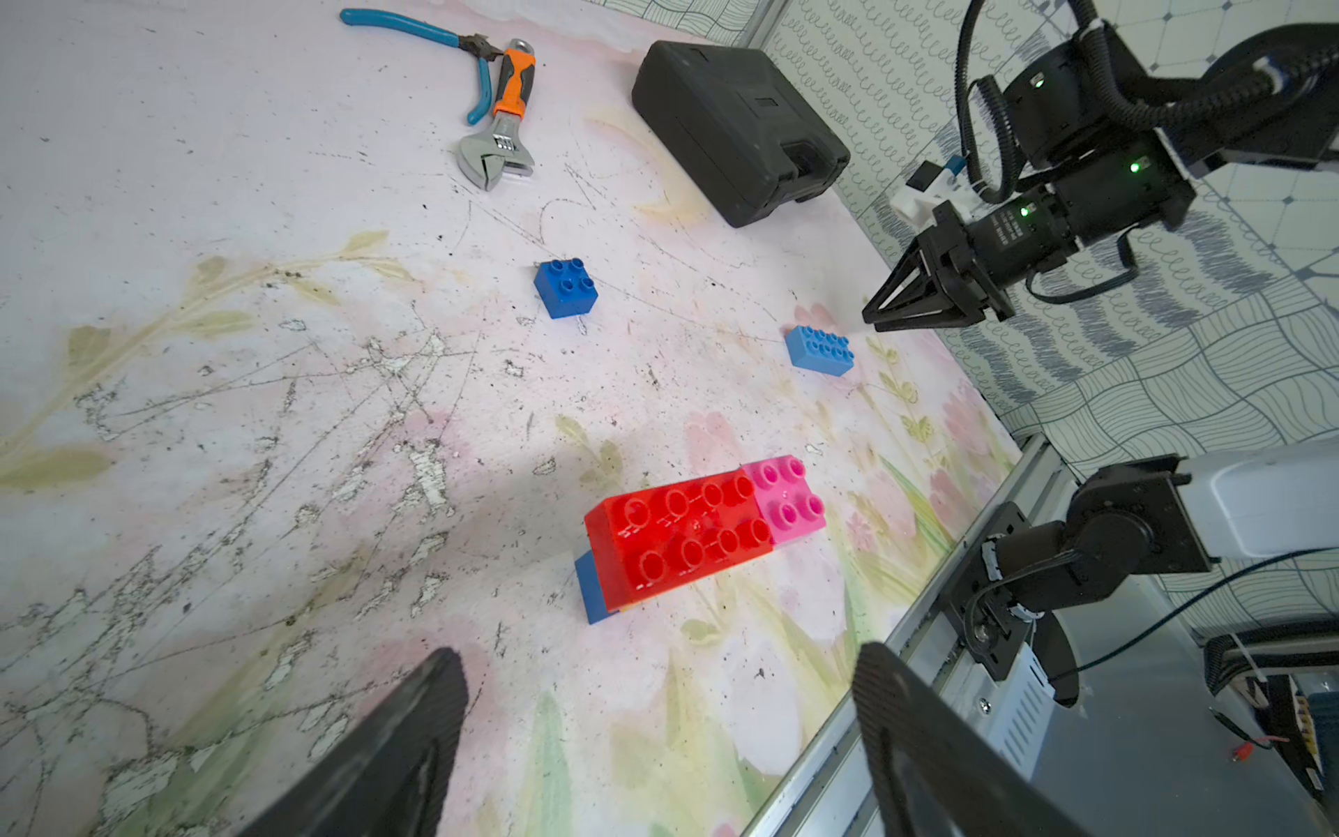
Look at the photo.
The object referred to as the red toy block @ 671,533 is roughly 0.06 m long.
